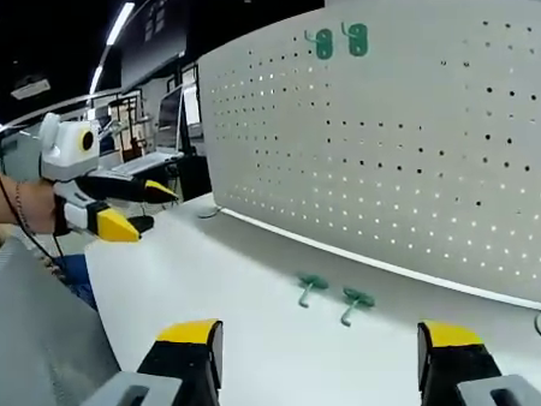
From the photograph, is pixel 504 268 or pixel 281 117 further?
pixel 281 117

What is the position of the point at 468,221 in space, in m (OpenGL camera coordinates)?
(0.225, -0.022, -0.228)

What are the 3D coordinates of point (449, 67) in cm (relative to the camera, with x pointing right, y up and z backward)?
(18.0, 14.7, -19.1)

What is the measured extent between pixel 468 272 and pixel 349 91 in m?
0.280

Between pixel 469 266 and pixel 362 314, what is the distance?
0.151m

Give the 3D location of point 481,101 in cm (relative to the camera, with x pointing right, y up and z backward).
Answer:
(20.9, 10.8, -17.8)

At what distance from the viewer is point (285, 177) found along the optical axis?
0.423 metres

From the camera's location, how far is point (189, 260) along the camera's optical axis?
0.427 m

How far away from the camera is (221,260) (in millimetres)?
419

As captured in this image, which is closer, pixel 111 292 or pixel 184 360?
pixel 184 360

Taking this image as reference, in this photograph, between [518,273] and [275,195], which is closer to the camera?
[518,273]

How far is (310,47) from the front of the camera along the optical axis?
0.304 m

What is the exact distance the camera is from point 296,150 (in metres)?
0.387

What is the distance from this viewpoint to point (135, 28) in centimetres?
76.9

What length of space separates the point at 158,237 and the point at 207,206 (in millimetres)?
178

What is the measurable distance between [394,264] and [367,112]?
0.214 m

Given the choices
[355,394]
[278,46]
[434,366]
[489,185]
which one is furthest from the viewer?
[278,46]

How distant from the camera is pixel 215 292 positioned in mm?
341

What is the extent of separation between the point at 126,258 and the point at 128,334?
0.214 metres

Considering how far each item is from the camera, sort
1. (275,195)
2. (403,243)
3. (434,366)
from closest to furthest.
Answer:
(434,366), (403,243), (275,195)

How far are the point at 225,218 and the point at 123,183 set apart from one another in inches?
11.98

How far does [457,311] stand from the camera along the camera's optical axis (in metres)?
0.225

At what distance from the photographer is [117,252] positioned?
0.473 meters
